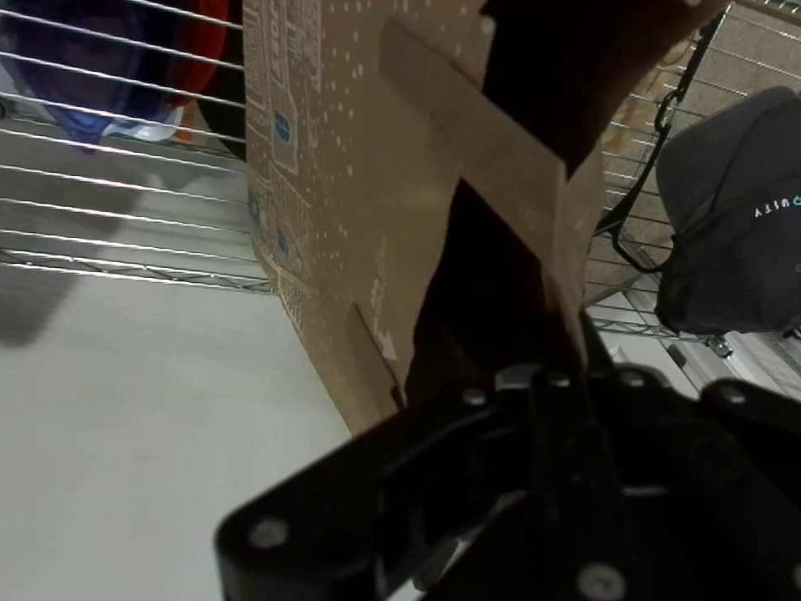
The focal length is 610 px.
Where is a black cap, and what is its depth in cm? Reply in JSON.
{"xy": [768, 174], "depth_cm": 54.2}
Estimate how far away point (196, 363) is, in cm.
54.5
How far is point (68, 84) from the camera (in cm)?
57.3
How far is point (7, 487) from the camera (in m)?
0.42
